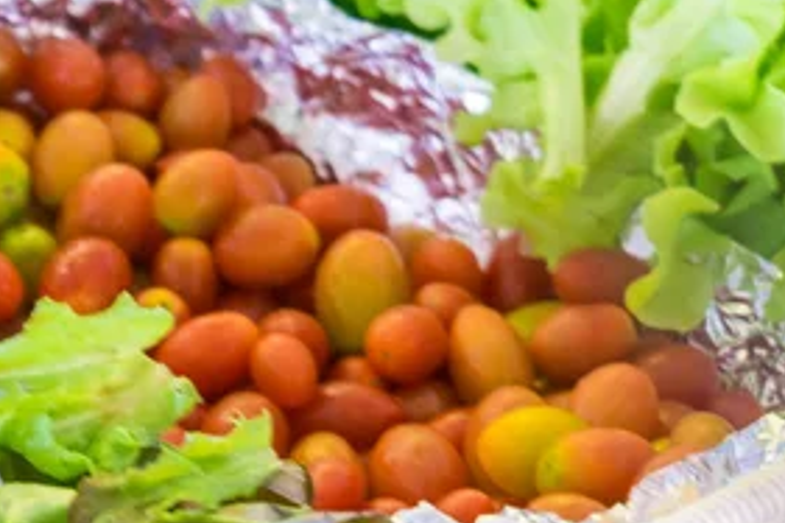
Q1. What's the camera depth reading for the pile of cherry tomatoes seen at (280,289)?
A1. ~922 millimeters

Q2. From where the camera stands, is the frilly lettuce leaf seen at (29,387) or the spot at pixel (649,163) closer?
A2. the frilly lettuce leaf seen at (29,387)

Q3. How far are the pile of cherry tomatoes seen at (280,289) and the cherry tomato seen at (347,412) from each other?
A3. ~73 millimeters

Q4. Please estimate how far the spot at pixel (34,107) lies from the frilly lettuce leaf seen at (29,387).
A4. ~220 millimeters

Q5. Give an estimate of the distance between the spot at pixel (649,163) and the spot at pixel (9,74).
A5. ~205 millimeters

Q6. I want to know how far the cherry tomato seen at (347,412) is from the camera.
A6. ~860 millimeters

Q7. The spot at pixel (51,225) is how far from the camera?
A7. ~940 millimeters

